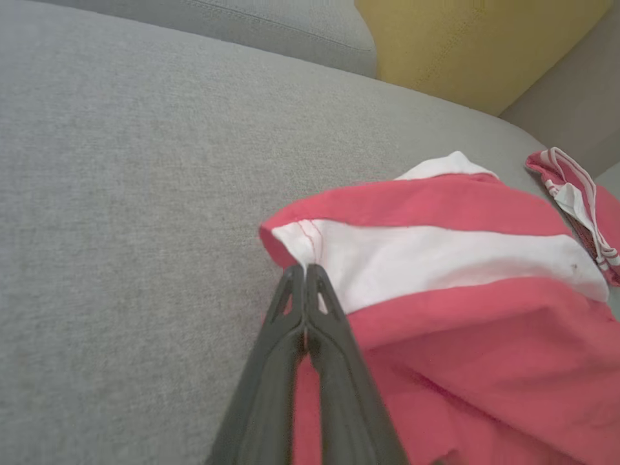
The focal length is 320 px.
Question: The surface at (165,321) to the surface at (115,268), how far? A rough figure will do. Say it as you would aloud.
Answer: three centimetres

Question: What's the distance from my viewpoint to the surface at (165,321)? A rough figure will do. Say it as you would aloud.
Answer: thirteen centimetres

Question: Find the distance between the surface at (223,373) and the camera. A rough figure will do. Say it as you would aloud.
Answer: thirteen centimetres

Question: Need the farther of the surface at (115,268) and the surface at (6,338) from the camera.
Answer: the surface at (115,268)

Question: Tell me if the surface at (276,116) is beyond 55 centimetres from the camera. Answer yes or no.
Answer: no

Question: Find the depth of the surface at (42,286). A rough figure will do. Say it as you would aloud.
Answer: twelve centimetres

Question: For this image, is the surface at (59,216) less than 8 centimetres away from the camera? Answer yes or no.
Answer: no

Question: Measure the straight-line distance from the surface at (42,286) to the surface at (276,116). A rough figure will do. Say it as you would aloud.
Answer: eighteen centimetres

